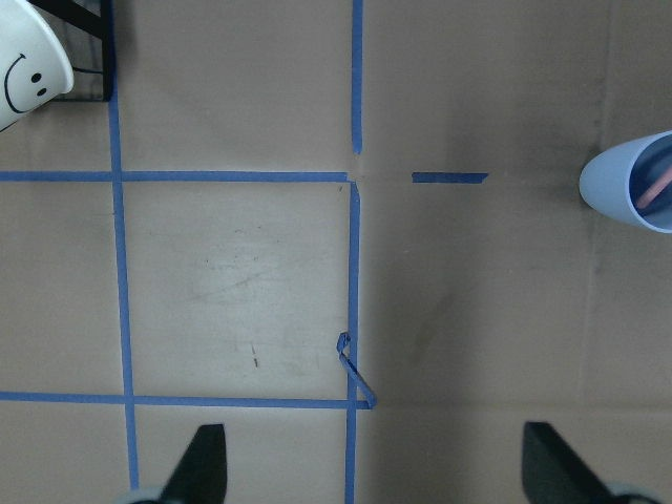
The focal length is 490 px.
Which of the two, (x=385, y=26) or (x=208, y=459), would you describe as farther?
(x=385, y=26)

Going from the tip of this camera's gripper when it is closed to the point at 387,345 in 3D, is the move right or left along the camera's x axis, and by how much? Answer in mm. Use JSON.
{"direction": "right", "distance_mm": 37}

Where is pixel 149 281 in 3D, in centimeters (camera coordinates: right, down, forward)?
(-19.7, 3.2, 50.1)

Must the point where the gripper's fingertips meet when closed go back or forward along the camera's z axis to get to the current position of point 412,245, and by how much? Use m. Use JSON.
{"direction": "forward", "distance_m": 0.326}

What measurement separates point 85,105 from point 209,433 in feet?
1.46

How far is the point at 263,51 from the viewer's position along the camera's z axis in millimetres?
463

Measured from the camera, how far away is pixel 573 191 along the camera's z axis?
0.47 metres

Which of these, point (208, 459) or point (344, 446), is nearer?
point (208, 459)

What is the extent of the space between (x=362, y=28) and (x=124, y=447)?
0.50 meters

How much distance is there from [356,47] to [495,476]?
0.47 m

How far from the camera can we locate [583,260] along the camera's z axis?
0.48 metres

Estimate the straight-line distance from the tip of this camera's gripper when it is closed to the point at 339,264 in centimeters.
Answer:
33.5

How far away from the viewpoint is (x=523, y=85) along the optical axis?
460mm

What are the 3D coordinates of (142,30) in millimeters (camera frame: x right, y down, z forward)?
(-190, -211, 464)

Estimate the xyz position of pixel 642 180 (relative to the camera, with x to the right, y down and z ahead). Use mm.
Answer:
(283, -67, 455)

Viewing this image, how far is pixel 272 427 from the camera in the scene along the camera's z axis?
52.1 centimetres

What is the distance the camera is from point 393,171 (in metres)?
0.48

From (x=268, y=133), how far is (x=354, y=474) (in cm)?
37.0

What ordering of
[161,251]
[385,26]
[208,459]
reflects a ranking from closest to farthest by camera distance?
1. [208,459]
2. [385,26]
3. [161,251]

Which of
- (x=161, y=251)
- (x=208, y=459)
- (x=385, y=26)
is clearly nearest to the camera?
(x=208, y=459)

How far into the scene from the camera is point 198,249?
49.4 cm

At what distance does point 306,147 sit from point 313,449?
320mm

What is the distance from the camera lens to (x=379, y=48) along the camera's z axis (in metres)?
0.46

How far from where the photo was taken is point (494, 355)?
501mm

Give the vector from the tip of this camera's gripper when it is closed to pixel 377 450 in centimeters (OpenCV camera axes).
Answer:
(2.8, 15.6, 36.1)

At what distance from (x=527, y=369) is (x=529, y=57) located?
0.31 metres
